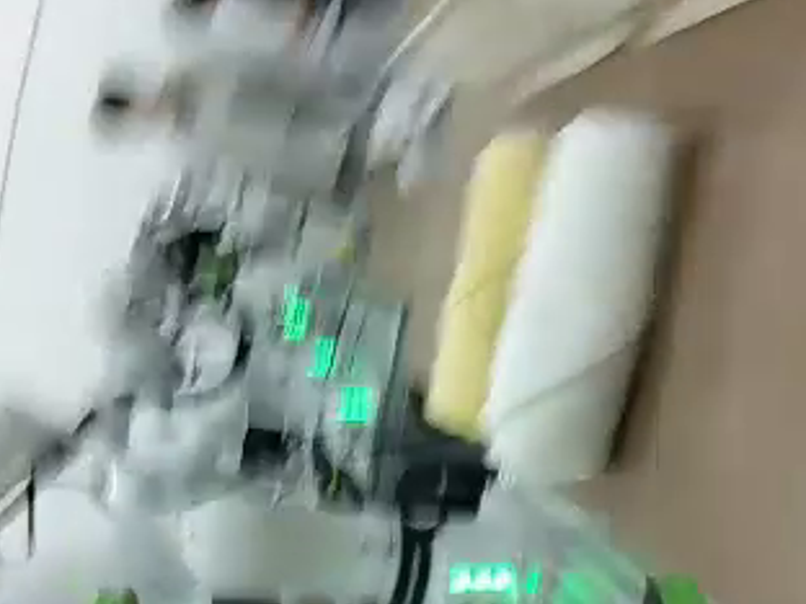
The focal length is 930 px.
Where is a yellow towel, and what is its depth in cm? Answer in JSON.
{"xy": [502, 184], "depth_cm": 69.7}
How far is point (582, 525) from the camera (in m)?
0.93
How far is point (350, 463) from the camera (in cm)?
224.1
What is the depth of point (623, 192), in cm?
52.6
